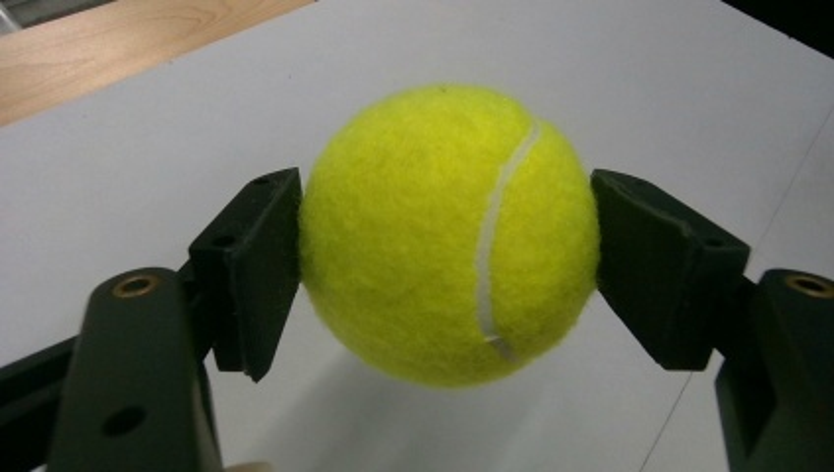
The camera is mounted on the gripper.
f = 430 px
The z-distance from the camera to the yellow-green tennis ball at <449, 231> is 0.08 metres.
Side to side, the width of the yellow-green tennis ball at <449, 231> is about 0.07 metres.
